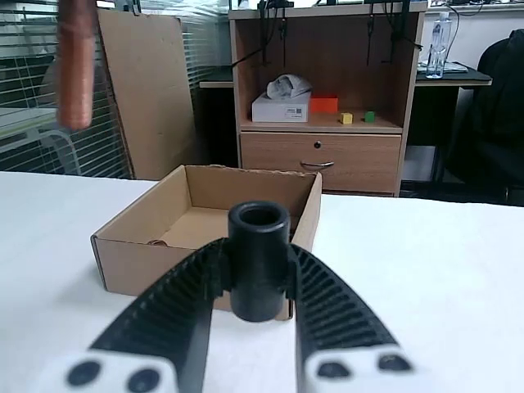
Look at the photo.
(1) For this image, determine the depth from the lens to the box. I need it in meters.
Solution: Around 0.412m
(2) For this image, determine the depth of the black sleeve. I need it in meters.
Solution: Around 0.113m
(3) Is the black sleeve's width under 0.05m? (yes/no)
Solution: Yes
